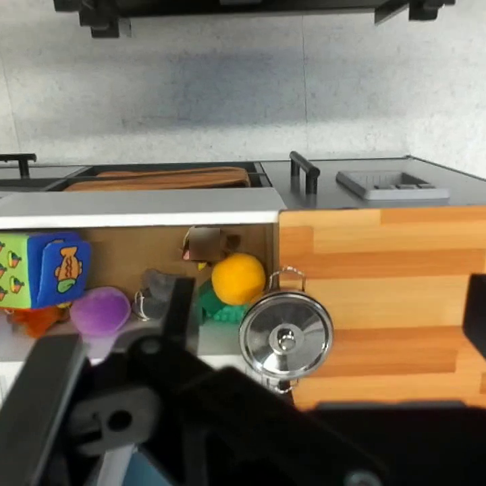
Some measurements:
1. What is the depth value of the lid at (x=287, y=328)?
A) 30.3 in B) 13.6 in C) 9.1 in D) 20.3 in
D
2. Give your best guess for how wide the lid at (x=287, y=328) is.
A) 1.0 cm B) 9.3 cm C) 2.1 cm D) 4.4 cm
B
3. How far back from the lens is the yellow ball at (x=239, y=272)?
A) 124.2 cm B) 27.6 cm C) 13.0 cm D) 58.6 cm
D
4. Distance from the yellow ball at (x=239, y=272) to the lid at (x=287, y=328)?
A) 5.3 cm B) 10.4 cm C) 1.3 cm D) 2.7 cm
B
